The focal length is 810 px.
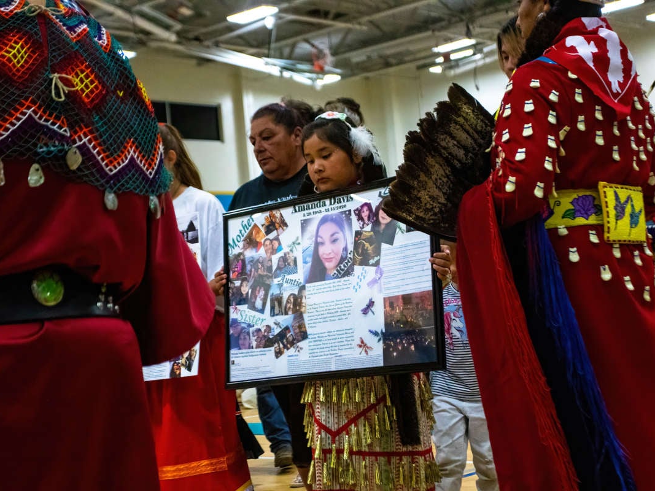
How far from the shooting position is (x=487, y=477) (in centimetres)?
331

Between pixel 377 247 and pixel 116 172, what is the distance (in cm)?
126

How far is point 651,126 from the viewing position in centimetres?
230

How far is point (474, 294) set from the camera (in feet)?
7.04

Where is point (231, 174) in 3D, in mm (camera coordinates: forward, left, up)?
(13347, 1586, 1174)

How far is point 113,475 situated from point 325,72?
1278 cm

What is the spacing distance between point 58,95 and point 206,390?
6.69 feet

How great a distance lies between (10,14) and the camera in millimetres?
1456

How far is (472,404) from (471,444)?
16cm

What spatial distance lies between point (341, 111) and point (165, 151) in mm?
787

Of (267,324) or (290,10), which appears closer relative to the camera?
(267,324)

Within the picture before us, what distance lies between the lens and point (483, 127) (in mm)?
2257

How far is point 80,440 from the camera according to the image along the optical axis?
143 centimetres

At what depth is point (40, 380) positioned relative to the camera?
1.39 meters

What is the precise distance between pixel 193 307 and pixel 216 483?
5.58 feet

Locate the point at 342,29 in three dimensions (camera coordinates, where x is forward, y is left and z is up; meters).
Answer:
(12.88, -0.23, 3.44)

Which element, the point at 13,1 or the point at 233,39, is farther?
the point at 233,39

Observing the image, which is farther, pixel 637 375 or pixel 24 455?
pixel 637 375

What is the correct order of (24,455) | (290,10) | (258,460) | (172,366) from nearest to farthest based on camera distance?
(24,455) → (172,366) → (258,460) → (290,10)

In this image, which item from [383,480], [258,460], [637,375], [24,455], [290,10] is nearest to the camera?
[24,455]

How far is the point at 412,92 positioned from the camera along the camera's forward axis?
49.0 feet

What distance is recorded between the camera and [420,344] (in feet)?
8.17

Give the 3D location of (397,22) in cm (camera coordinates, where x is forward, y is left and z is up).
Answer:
(1302, -113, 359)
